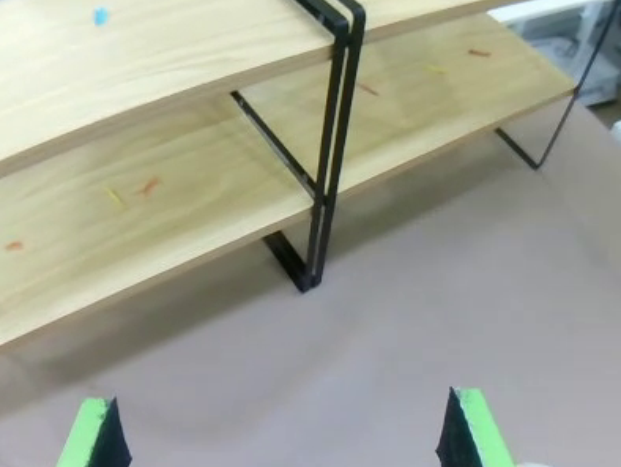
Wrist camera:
Input: Range to the shelves at pixel (163, 43) (centimetres)?
Output: That's 37.1 cm.
Input: Estimate the distance between the camera and the spot at pixel (535, 147). In centimetres, please.
Output: Maybe 83.0 cm.
Input: Any idea how far the shelves at pixel (163, 43) is from the spot at pixel (432, 423) (centimetres)?
Output: Close to 45.8 cm.
Input: What's the depth to the spot at pixel (144, 453) (centimetres)?
Output: It's 53.6 cm away.
